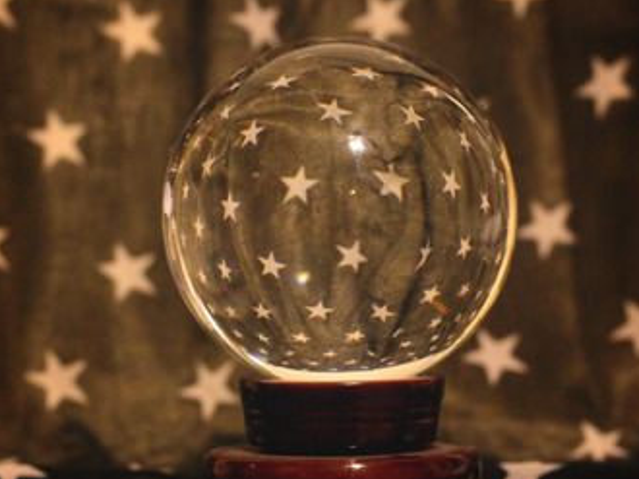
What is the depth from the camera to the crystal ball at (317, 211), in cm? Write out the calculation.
Edges: (162, 211), (516, 211)
Physical size across the line of sight ~ 11.4 cm
Size in the image = 516 - 162 = 354 px
Focal length ~ 2010 px
Distance from the camera = focal length * physical size / size in the image = 2010 * 11.4 / 354 = 64.7 cm
